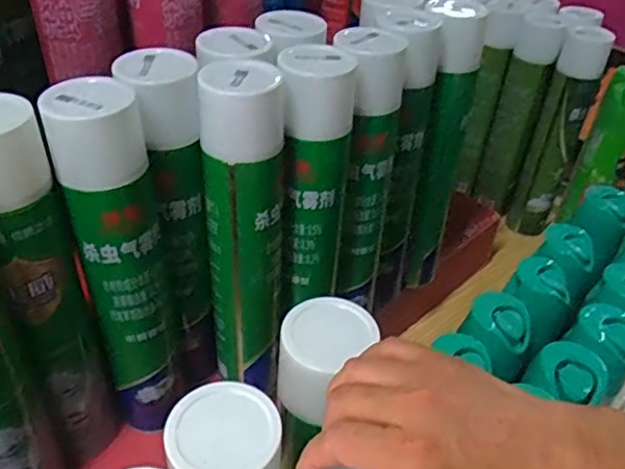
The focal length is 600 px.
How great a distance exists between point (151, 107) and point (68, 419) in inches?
11.76

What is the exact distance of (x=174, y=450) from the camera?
1.049 ft

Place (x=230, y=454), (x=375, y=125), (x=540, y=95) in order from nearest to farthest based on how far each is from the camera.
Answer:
(x=230, y=454) → (x=375, y=125) → (x=540, y=95)

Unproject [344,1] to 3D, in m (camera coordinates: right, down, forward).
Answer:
(0.040, -0.291, 0.755)

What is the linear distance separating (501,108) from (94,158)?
2.463 ft

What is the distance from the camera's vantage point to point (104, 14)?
1.621ft

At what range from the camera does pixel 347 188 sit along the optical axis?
54.9cm

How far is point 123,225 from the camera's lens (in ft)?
1.445

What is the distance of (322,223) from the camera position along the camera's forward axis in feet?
1.782

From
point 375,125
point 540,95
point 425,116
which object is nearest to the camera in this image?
point 375,125

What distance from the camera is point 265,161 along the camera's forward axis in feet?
1.534

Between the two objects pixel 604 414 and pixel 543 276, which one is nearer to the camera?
pixel 604 414

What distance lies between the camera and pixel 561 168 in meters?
0.954

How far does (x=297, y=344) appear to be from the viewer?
1.253 feet

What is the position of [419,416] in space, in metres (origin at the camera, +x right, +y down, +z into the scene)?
(0.048, 0.081, 0.271)

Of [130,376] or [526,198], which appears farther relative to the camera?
[526,198]

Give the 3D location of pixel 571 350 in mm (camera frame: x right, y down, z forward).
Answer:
(200, 90, 466)

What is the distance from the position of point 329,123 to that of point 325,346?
19.0 cm

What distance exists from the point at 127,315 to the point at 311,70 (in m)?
0.246

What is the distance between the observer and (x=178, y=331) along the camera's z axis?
0.570m

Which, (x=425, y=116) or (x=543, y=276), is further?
(x=425, y=116)

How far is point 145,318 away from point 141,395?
0.357ft

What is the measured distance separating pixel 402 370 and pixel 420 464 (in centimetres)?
5.3
